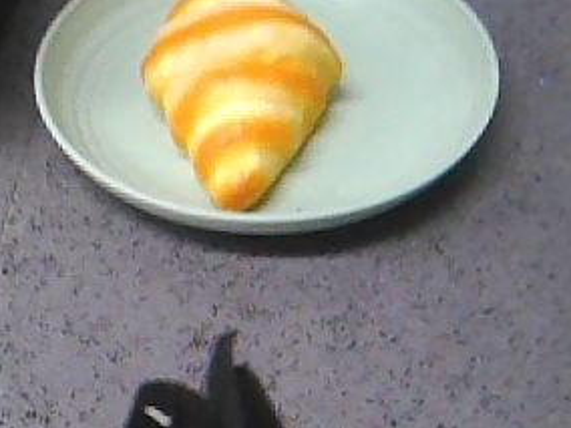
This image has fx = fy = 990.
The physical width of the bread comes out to 2.9 inches.
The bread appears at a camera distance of 15.4 inches.
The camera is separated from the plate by 16.9 inches.
